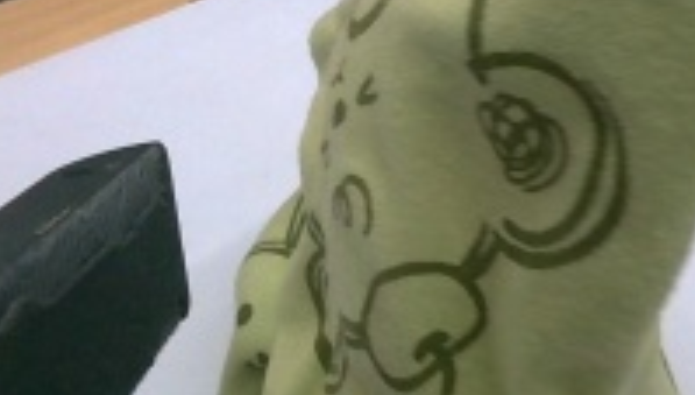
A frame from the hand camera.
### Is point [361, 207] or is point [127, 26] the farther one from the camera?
Point [127, 26]

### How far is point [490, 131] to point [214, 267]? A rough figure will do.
0.20 meters

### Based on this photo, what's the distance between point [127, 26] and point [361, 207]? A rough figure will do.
0.32 meters

